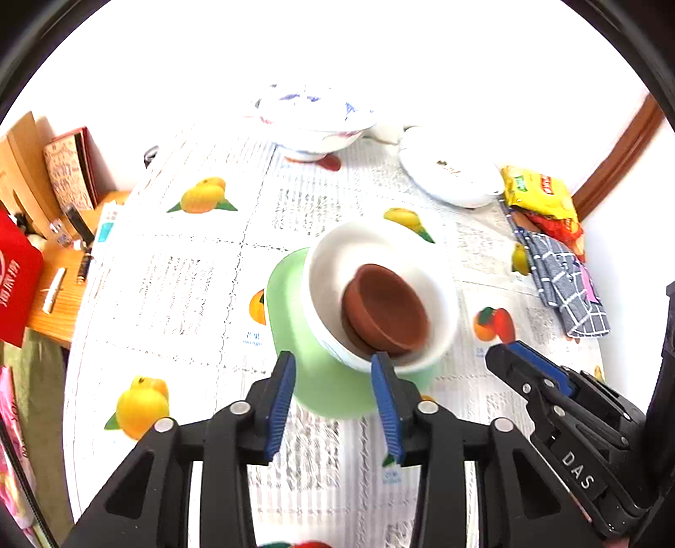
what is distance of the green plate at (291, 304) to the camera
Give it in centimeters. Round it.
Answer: 22
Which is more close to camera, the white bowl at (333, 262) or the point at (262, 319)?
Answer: white bowl at (333, 262)
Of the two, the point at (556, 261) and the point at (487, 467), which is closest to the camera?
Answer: point at (487, 467)
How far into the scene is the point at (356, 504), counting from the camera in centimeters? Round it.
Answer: 16
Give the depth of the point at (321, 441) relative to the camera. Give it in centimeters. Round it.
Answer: 19
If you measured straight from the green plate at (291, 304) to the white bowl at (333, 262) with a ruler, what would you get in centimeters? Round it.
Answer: 6
